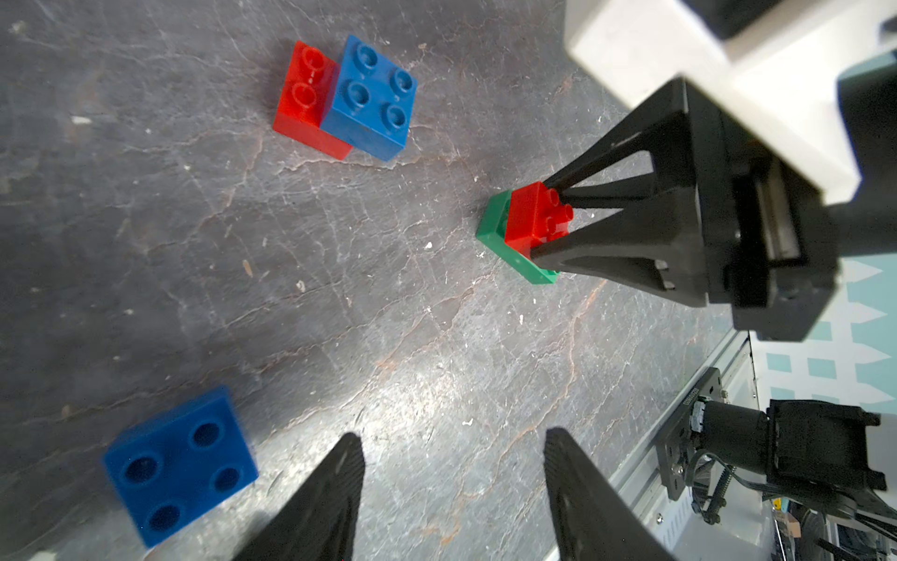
What's the camera depth reading for the red lego brick at (313,68)? Reply in plain English.
The image puts the red lego brick at (313,68) at a depth of 12.7 cm.
Relative to my fingertips, how far to the side is the blue lego brick at (179,462)? Reply in plain English.
The left/right displacement of the blue lego brick at (179,462) relative to the tool tip is 8.6 cm to the left.
Exercise: find the lateral displacement from the fingertips to the red lego brick at (313,68). Reply in plain English.
For the fingers to line up with the red lego brick at (313,68), the hand should shift 5.6 cm to the left.
Tell me the up/down offset of the blue lego brick at (179,462) relative to the end effector's line of sight in the wrist image. Reply in plain English.
Aligning the fingers with the blue lego brick at (179,462), as seen in the wrist camera, takes a vertical move of 0.6 cm down.
How much distance separates the camera from the blue lego brick at (179,462)? Reply in plain English.
In this image, the depth of the blue lego brick at (179,462) is roughly 9.9 cm.
